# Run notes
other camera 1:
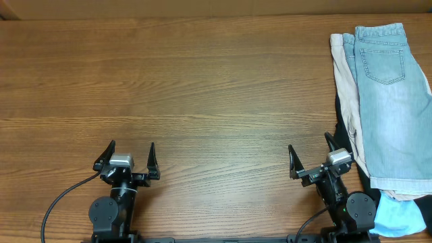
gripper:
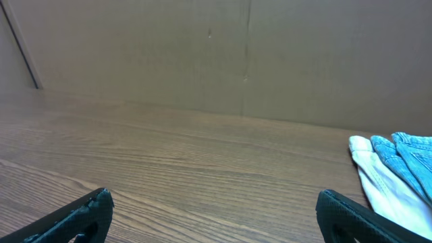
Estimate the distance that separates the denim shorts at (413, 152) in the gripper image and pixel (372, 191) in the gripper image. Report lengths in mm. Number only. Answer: 104
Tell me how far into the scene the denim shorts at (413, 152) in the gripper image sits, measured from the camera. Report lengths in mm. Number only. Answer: 358
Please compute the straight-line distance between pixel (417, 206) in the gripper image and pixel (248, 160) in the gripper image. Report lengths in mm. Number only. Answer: 255
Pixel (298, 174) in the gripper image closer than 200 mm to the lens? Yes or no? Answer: no
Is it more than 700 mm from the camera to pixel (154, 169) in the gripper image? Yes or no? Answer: no
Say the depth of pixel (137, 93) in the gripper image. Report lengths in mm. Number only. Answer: 734
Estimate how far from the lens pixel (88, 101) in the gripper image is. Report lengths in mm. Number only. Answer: 751
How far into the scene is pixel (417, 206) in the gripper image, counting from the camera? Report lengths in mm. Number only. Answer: 282
